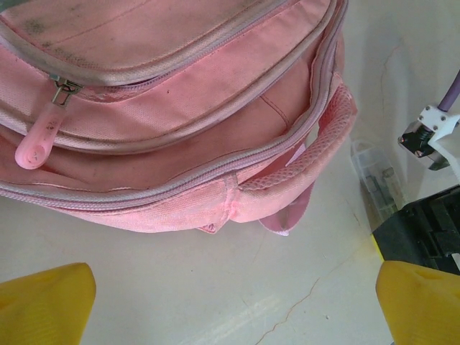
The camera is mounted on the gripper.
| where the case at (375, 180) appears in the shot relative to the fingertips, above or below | above |
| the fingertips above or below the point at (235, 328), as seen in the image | above |
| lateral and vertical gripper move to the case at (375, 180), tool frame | right by 6.2 inches, down by 2.8 inches |
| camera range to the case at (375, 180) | 12.3 inches |
